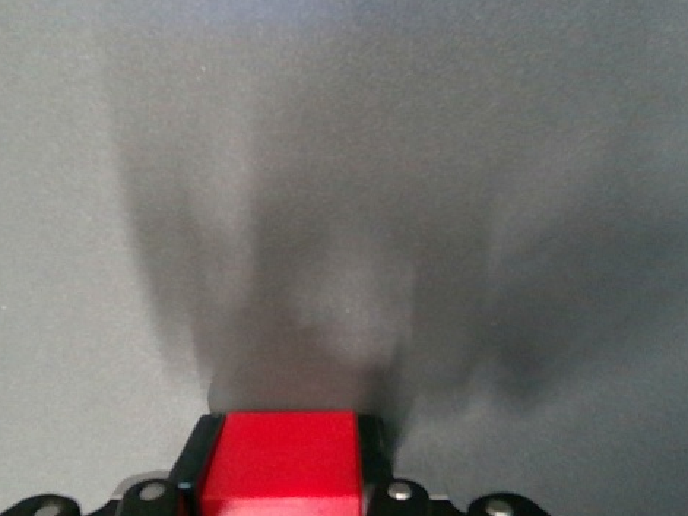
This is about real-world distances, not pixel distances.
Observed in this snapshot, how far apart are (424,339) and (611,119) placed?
0.066 metres

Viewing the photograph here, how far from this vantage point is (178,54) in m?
0.124

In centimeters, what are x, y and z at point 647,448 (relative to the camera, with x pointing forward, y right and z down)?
(15.2, 8.0, 5.0)

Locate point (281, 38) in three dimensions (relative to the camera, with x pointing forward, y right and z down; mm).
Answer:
(122, -14, -48)

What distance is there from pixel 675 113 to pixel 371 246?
7.2 centimetres

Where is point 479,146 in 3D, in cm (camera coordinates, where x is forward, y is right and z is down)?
(12.9, 3.0, -2.5)

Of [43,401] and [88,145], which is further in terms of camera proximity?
[43,401]

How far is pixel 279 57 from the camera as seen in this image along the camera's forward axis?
0.123 metres

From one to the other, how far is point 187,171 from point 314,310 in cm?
4.6

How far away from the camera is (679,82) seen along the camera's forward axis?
123mm

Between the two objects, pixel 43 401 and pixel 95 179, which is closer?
pixel 95 179

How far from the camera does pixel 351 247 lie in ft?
0.449

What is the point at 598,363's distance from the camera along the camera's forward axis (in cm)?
14.5

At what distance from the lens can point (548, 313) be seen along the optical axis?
141mm

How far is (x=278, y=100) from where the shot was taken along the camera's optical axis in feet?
0.414

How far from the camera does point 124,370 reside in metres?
0.149

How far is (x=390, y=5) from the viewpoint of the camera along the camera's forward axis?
0.392 feet

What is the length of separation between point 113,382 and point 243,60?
0.300 ft

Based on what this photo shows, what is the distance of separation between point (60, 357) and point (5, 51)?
78 millimetres

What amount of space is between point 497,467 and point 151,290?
0.340 feet
